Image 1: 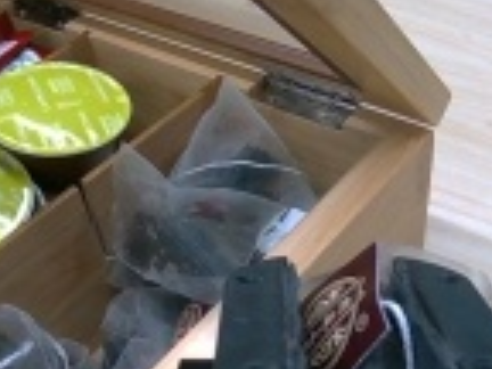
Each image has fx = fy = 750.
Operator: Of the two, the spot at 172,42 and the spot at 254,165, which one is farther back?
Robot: the spot at 172,42
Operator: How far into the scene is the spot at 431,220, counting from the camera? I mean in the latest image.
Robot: 31.4 centimetres
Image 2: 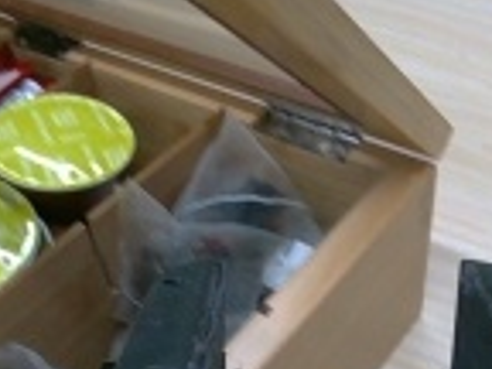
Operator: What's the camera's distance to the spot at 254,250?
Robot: 22.9 centimetres
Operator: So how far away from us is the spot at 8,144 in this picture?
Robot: 26.5 centimetres
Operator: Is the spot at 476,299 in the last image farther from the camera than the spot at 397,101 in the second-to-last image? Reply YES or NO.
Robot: NO
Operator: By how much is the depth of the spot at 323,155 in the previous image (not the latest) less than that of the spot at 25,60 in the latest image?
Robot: 7.1 centimetres
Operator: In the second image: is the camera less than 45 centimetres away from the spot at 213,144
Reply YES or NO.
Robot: YES
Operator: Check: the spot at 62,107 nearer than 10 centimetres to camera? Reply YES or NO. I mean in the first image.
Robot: NO
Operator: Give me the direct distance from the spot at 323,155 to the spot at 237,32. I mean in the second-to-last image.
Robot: 5.4 centimetres
